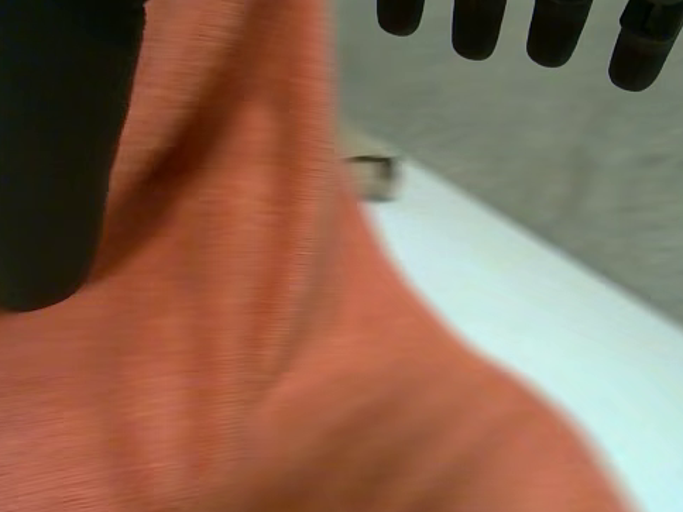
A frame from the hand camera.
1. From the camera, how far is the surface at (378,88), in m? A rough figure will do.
0.83
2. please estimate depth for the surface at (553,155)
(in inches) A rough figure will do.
27
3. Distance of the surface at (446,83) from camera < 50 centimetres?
Nope
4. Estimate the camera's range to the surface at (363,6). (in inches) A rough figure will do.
32
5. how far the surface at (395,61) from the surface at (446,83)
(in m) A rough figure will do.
0.09
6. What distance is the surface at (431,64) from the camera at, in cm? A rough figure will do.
76
